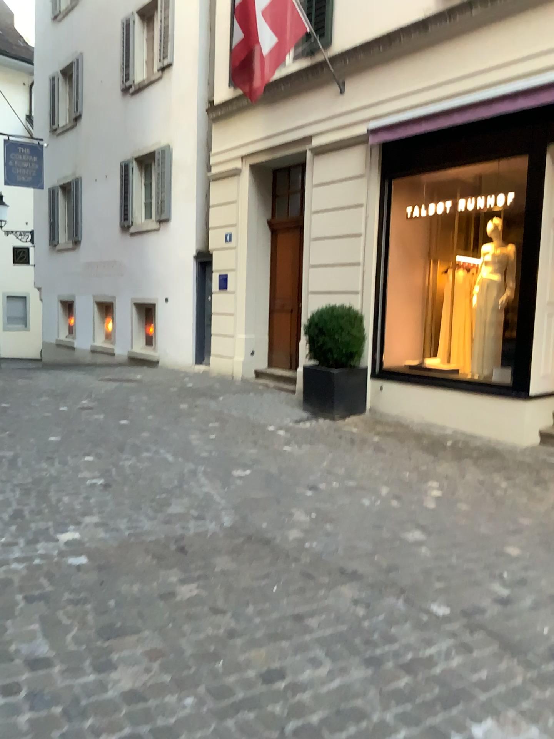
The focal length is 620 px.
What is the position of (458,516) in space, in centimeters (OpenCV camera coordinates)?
(123, 105, 415)

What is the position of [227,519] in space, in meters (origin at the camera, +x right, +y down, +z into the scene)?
(-0.29, 0.95, 3.68)

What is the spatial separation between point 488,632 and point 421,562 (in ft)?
2.32

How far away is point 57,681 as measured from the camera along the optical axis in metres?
2.01

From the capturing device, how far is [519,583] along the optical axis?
317 centimetres

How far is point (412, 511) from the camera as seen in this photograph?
4.16 m

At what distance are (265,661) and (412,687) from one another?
0.53 metres

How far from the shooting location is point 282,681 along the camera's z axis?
2129 mm

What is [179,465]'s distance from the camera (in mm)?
4734

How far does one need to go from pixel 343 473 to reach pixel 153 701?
3.06 meters

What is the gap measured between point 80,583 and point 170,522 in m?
0.88

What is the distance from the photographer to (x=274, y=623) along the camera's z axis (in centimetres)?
251

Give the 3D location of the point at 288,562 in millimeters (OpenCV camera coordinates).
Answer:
(65, 1023, 3125)

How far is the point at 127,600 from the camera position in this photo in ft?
8.44

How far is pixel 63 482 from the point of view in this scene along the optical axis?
158 inches

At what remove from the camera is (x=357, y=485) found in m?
4.61
